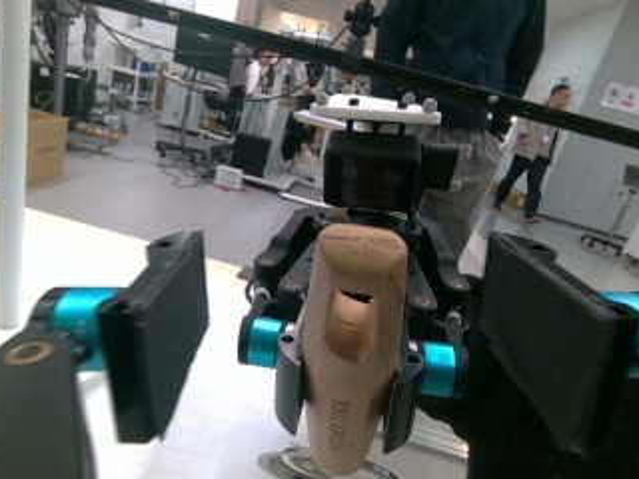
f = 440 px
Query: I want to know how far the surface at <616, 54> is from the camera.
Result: Approx. 179.7 in.
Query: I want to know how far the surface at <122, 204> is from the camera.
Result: Approx. 96.2 in.
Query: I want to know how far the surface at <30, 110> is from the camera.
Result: Approx. 95.2 in.
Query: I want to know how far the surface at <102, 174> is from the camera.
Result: Approx. 111.1 in.
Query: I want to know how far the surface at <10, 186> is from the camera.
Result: Approx. 12.8 in.
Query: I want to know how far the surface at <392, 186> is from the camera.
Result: Approx. 7.2 in.
